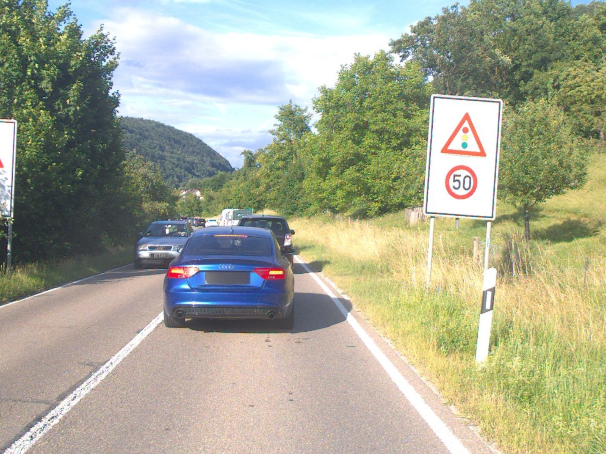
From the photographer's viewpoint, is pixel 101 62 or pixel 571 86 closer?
pixel 101 62

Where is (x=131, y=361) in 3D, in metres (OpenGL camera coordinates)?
(-1.82, -1.37, -7.27)

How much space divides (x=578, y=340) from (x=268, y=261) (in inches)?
148

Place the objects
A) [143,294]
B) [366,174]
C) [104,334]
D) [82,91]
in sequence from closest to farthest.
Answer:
[104,334] < [143,294] < [82,91] < [366,174]

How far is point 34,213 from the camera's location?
17572mm

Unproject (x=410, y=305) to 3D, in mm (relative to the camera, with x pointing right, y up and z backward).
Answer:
(1756, -1221, -11165)

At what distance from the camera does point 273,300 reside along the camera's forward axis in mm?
8754

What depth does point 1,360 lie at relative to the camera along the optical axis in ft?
23.5

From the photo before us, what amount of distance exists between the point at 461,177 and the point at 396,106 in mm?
37343

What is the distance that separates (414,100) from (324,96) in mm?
6887

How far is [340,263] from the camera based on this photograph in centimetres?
2188

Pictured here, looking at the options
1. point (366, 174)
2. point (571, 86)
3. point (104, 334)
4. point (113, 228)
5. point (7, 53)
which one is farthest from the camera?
point (571, 86)

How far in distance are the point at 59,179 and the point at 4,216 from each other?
430 centimetres

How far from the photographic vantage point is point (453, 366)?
6921mm

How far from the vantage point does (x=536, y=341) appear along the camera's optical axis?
783 centimetres

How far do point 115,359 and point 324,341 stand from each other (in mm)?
2720

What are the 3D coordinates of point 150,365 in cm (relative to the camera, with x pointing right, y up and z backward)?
(-159, -138, -711)

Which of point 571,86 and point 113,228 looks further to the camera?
point 571,86

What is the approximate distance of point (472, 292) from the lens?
772 cm

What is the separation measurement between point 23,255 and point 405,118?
4138 centimetres

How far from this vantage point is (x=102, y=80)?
21.9 meters

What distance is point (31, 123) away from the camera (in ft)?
59.0

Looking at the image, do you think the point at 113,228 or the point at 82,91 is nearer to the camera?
the point at 82,91
